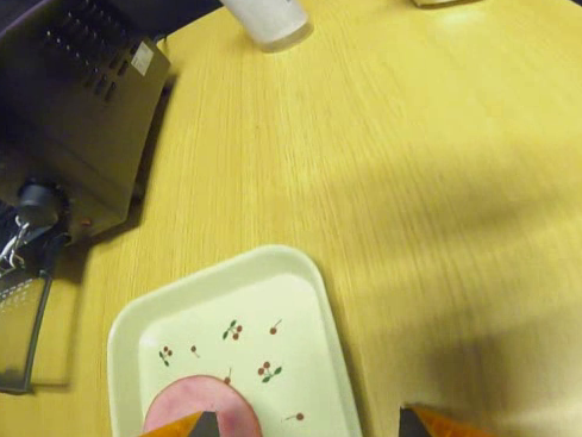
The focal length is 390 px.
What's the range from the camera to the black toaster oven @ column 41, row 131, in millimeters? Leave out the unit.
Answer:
216
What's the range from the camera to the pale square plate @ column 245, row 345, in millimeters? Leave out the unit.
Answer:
198
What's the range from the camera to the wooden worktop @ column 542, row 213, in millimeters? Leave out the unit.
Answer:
158
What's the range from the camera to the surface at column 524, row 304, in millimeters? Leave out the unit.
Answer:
143
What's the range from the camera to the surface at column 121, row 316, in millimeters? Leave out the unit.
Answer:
235
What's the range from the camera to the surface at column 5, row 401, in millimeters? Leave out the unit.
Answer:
303
